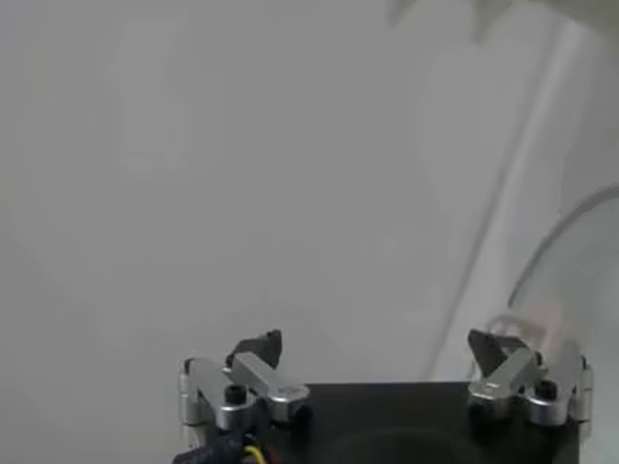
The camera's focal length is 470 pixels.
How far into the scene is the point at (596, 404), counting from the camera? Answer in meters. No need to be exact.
0.26 meters
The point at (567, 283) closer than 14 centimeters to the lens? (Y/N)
N
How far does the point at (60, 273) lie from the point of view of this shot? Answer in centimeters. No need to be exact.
69 centimeters
